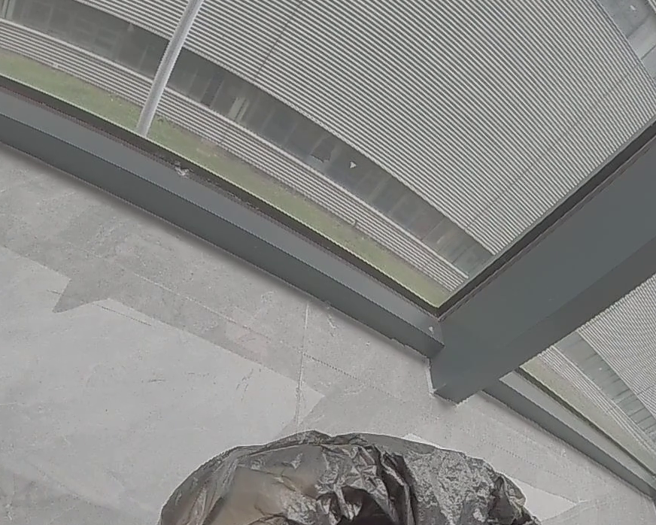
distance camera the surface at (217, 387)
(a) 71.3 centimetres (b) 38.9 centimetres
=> b
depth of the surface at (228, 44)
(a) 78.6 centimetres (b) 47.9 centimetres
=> b
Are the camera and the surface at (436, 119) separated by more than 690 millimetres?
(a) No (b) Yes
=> a
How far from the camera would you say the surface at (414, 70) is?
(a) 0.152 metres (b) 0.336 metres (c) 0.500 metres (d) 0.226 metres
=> c
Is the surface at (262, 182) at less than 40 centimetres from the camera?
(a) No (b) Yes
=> a
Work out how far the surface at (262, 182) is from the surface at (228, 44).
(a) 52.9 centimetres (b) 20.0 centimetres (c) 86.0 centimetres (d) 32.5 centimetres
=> b
